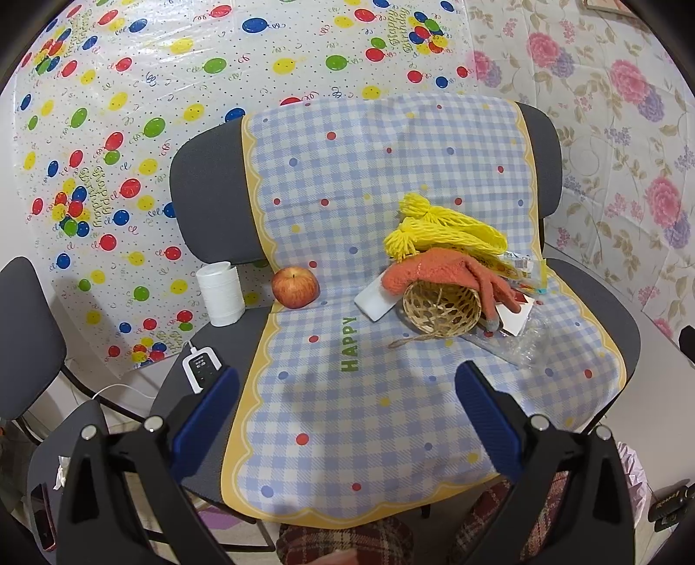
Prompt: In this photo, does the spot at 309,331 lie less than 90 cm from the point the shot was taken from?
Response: Yes

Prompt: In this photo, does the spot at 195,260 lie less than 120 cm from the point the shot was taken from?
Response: Yes

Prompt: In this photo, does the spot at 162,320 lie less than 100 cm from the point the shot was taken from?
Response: Yes

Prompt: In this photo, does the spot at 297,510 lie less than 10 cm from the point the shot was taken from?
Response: No

